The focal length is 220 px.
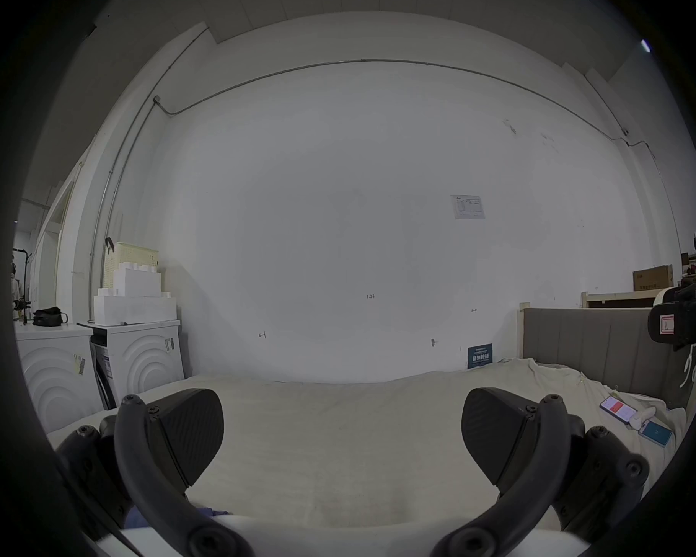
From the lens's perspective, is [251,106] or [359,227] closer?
[359,227]

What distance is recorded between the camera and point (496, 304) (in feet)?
3.680

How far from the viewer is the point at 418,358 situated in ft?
3.676

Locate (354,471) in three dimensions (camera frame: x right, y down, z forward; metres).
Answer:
(0.020, 0.477, 0.395)

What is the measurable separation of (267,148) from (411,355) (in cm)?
168.5

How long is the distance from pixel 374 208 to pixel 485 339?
3.399 feet

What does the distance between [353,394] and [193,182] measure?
6.217 feet

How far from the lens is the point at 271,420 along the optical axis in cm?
64.9

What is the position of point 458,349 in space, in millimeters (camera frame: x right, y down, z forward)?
(645, 409, 1111)

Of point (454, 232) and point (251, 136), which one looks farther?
point (251, 136)

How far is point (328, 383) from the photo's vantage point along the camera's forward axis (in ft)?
3.660

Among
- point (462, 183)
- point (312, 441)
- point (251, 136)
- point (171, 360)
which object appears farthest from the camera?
point (251, 136)

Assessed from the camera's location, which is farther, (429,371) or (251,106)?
(251,106)

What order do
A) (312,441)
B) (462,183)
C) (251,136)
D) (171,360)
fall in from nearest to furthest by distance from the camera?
1. (312,441)
2. (171,360)
3. (462,183)
4. (251,136)

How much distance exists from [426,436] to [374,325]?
68.7 centimetres

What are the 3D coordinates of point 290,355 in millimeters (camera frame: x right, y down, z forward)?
(-329, 444, 1166)

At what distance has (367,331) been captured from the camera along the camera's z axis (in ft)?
3.793

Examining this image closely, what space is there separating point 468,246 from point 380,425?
1081 millimetres

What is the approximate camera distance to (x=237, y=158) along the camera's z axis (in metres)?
1.347

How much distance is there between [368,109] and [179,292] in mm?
1956

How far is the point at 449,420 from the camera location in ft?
1.900

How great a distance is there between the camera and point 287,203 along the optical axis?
127.0cm

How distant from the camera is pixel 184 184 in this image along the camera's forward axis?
136.8 centimetres
